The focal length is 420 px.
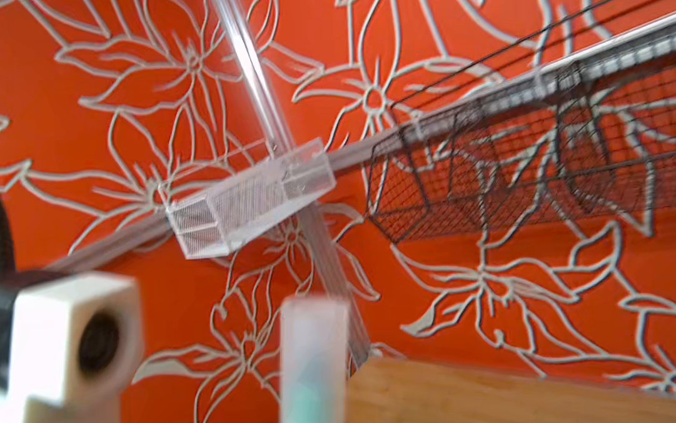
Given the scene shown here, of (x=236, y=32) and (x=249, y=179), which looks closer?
(x=249, y=179)

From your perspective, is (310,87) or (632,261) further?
(310,87)

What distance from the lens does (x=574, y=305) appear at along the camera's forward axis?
2.111 feet

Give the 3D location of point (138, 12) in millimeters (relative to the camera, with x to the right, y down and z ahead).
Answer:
(-343, -317, 688)

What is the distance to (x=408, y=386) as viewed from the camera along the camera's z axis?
752mm

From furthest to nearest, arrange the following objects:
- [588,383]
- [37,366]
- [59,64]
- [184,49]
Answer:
[184,49], [588,383], [59,64], [37,366]

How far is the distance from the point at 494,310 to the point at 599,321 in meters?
0.134

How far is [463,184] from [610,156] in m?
0.171

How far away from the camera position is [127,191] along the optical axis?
626 millimetres

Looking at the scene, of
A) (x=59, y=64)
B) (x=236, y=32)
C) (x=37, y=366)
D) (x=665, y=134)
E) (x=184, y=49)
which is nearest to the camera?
(x=37, y=366)

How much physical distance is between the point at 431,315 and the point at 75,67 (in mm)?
716

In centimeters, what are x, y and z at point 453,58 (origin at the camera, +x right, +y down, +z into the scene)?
(14.5, -19.0, 61.8)

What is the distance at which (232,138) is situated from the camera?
79.0 cm

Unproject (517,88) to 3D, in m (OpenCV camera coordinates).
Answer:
(0.203, -0.133, 0.556)

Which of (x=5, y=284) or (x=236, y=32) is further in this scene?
(x=236, y=32)

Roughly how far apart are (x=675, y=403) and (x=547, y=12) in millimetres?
452

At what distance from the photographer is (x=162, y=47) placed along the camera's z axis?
71.2cm

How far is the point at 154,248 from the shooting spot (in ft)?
2.108

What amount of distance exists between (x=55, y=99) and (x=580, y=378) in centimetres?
86.2

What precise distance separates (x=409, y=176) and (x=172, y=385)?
499 mm

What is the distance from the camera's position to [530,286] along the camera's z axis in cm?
67.2

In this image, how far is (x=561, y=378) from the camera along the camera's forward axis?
679 mm

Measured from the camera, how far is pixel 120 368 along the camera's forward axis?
0.119 meters
